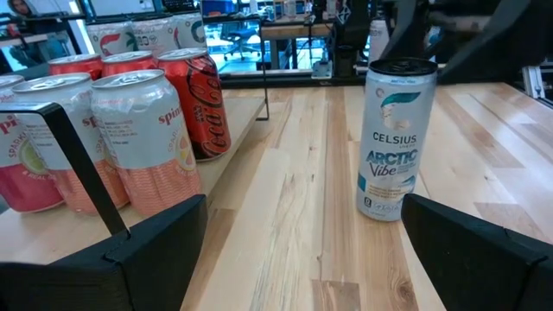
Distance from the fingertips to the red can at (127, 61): 27.4 cm.
